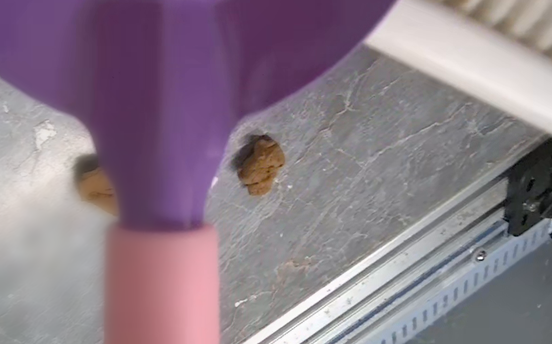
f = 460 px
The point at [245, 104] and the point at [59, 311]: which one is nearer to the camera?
the point at [245, 104]

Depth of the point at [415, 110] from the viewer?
30.2 centimeters

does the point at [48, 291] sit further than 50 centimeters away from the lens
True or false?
false

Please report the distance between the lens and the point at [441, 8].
8.4 centimeters

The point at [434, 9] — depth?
8.4 centimeters

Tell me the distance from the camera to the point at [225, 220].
25.0 centimeters

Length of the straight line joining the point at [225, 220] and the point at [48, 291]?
10.0 centimeters

